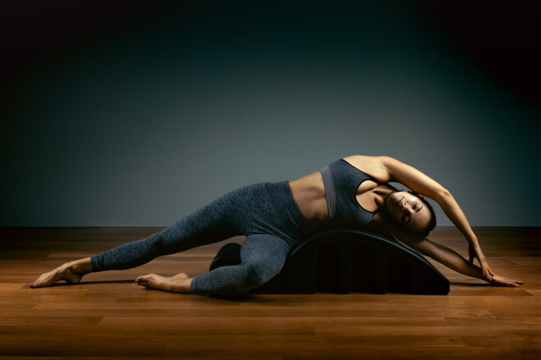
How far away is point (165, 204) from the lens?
14.6 feet

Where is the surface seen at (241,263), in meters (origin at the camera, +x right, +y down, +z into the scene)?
(-0.15, 0.41, 2.20)

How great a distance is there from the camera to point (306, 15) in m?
4.30

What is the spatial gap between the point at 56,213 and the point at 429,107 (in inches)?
152

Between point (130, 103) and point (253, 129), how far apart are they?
4.04 feet

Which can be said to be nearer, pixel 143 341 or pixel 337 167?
pixel 143 341

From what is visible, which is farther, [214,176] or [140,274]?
[214,176]

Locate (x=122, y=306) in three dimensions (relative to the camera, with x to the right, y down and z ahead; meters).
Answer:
(-0.72, 0.61, 2.15)

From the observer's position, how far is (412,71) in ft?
14.3

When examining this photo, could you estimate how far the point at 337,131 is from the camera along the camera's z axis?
4395 mm

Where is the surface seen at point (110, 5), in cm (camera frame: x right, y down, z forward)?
(-156, -170, 433)

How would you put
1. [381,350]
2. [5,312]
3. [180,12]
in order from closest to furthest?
[381,350] → [5,312] → [180,12]

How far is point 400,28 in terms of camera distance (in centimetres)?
431

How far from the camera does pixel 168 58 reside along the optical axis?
4.36 m

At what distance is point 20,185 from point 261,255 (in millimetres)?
3325

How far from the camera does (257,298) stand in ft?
7.49

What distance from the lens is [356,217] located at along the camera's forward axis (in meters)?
2.34

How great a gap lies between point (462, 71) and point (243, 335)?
3.64 m

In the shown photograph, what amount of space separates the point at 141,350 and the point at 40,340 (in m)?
0.43

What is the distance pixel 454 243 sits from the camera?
369 centimetres

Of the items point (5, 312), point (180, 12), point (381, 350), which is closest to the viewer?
point (381, 350)

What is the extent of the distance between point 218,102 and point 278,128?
0.65 metres
